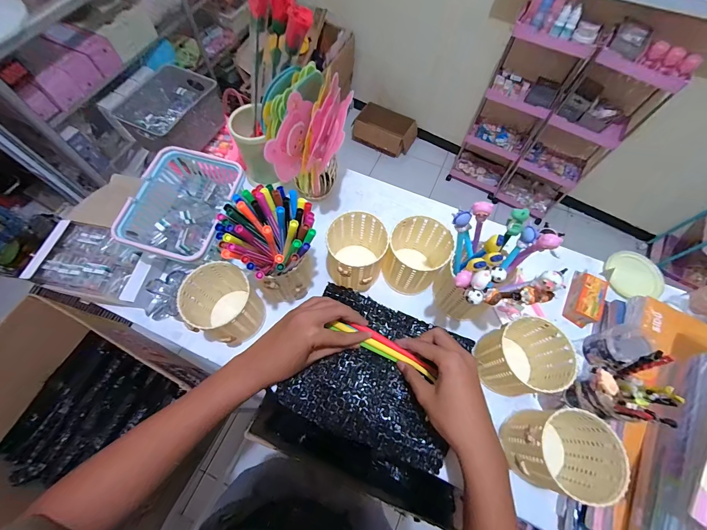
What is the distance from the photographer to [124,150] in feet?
4.179

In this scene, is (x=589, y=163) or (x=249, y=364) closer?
(x=249, y=364)

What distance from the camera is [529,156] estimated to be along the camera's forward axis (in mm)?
1594

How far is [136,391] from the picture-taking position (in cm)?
67.5

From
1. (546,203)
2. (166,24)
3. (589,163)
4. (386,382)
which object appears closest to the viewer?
(386,382)

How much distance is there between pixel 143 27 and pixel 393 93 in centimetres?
129.0

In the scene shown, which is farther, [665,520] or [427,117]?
[427,117]

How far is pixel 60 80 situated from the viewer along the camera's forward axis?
3.115 feet

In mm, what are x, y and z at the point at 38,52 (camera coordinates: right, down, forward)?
(-888, -598, 877)

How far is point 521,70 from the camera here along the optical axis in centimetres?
137.1

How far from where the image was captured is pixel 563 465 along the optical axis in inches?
15.21

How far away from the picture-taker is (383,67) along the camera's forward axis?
6.059 ft

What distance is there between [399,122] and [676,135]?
128.9cm

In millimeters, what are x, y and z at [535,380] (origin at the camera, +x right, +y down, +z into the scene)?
(250, 159, 427)

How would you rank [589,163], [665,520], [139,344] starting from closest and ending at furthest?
[665,520], [139,344], [589,163]

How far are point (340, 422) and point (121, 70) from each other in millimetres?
1390

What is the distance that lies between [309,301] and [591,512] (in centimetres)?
39.7

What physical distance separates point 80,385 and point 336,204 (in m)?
0.681

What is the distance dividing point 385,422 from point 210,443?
512 mm

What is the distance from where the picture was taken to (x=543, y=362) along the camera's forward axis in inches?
16.78

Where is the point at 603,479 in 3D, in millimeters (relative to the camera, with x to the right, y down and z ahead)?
(281, 241, 350)

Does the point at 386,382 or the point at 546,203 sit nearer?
the point at 386,382

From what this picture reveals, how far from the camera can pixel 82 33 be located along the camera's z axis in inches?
40.51
